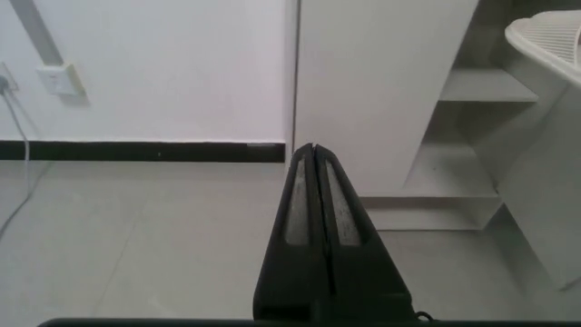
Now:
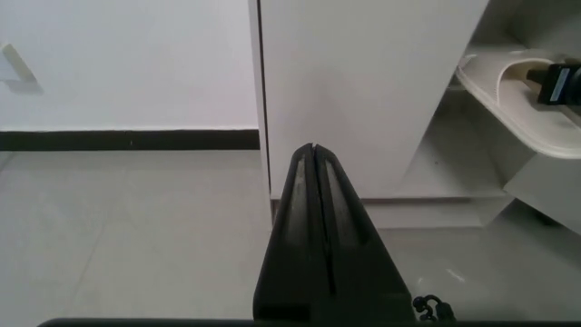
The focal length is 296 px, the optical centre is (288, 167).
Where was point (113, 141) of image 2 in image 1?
[145, 151]
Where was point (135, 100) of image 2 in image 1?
[170, 114]
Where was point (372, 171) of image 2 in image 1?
[381, 169]
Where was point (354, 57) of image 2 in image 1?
[369, 69]
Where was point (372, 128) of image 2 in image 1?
[382, 129]
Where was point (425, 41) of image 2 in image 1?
[423, 57]
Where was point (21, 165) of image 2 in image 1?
[60, 172]
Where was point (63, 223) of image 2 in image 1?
[98, 222]
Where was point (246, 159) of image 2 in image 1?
[267, 171]
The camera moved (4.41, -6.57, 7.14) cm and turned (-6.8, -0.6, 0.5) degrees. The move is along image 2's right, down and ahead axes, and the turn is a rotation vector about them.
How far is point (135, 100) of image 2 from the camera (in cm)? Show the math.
In image 1: (170, 114)
Lens distortion: small
Without the rotation = (170, 114) rotated by (6.8, 0.6, -0.5) degrees = (170, 78)
Shift in x = 170 - 135 = 35 px
Pixels from centre = 170 - 288 = -118 px
Depth = (focal length * move right - pixels from centre * move ahead) / shift = (296 * 4.41 - (-118) * 7.14) / 35 = (1305.36 - (-842.52)) / 35 = 2147.88 / 35 = 61.4 cm
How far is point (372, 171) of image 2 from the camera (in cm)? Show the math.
In image 1: (381, 169)
Lens distortion: small
Without the rotation = (381, 169) rotated by (6.8, 0.6, -0.5) degrees = (385, 133)
Shift in y = 133 - 171 = -38 px
Pixels from centre = 133 - 167 = -34 px
Depth = (focal length * move down - pixels from centre * move ahead) / shift = (296 * (-6.57) - (-34) * 7.14) / (-38) = (-1944.72 - (-242.76)) / (-38) = -1701.96 / (-38) = 44.8 cm
